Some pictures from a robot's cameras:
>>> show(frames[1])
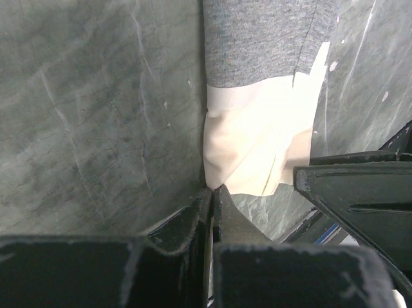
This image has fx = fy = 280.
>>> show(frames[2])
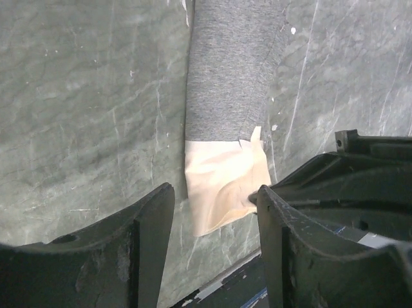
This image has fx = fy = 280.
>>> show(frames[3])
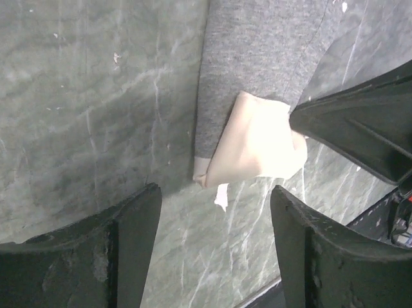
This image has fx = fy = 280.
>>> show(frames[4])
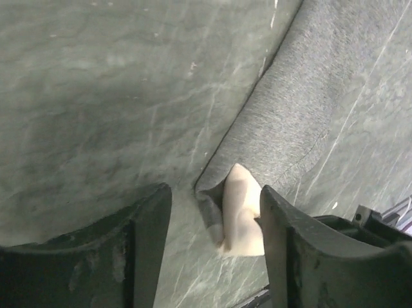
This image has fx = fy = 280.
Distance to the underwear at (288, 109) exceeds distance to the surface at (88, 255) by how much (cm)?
Approximately 11.2 cm
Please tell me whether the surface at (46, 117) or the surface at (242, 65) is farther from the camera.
The surface at (242, 65)
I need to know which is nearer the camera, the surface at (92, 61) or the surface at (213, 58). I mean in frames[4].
The surface at (92, 61)
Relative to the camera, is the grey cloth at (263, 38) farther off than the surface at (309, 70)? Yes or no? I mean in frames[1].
No
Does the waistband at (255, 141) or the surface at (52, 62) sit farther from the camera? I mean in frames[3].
The waistband at (255, 141)
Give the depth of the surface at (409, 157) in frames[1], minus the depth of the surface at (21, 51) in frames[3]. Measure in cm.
6.4 cm
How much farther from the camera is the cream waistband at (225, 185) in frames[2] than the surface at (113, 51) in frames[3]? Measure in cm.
10.8 cm
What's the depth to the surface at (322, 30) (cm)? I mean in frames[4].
Approximately 17.5 cm
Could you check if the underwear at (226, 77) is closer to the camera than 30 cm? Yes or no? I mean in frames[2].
Yes
